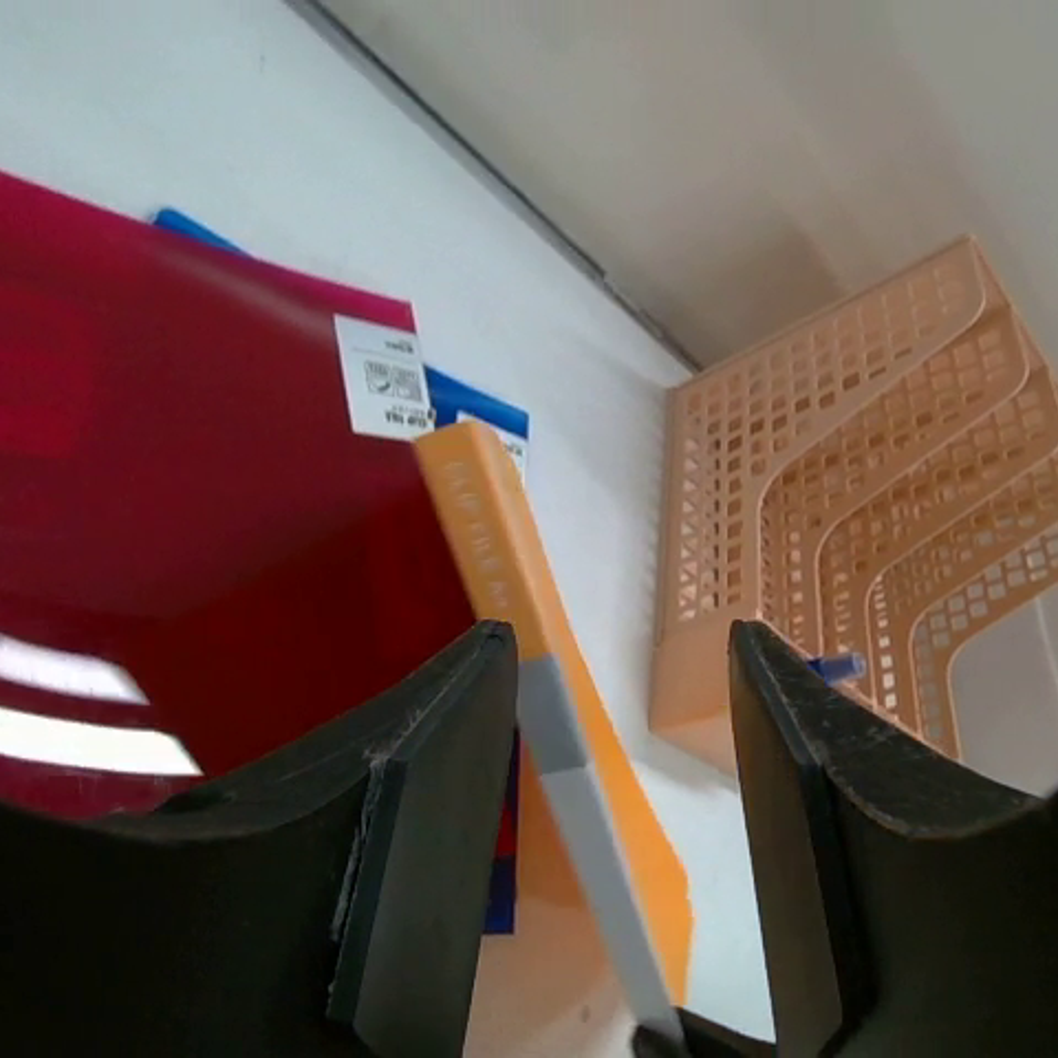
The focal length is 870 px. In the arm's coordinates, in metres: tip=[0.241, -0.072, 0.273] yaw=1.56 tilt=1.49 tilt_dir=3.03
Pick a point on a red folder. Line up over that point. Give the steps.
Red folder: at (142, 419)
Spot straight below the gripper: (66, 848)
Gap right in the picture ≈ -0.027 m (measured in the arm's xy plane; from this camera angle, the point appears right of the landing spot)
Gap up in the picture ≈ 0.172 m
Picture right, in the arm's axes = (cos(yaw), sin(yaw)) = (cos(1.56), sin(1.56)) = (0.011, 1.000)
Picture up, in the arm's axes = (-sin(yaw), cos(yaw)) = (-1.000, 0.011)
Move = gap right × picture right + gap up × picture up = -0.027 × (0.011, 1.000) + 0.172 × (-1.000, 0.011) = (-0.172, -0.025) m
Goal = tip + move = (0.241, -0.072) + (-0.172, -0.025) = (0.069, -0.097) m
Length of the move = √((-0.172)² + (-0.025)²) = 0.174 m
Lined up to begin with (within 0.02 m)? 0.174 ≥ 0.02, so no
